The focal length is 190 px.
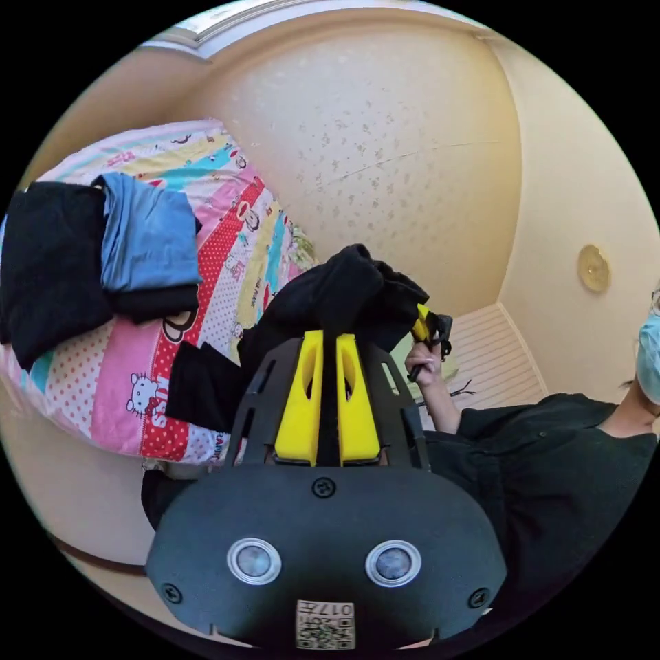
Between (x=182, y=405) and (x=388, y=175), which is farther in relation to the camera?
(x=388, y=175)

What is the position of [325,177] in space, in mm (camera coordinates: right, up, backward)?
(-68, 1110, -1090)

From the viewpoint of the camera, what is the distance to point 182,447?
1.027 feet

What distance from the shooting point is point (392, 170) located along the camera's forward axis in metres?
1.063

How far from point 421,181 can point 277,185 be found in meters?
1.075

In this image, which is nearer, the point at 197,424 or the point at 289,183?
the point at 197,424

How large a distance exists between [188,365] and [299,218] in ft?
4.429

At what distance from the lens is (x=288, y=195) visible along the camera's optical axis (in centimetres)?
116.4

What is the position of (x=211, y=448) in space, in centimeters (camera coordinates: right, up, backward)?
(-31.3, -28.6, -38.0)

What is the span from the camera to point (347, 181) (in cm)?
113.1

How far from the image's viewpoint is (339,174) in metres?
1.088

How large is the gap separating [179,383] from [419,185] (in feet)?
5.926

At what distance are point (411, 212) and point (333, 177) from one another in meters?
0.690

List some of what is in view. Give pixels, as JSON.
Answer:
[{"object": "bed", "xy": [227, 227]}, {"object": "black pants", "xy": [344, 288]}]

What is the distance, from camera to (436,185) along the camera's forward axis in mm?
1125

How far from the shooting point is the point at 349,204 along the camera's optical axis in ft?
4.183

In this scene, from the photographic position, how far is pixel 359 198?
1237 millimetres
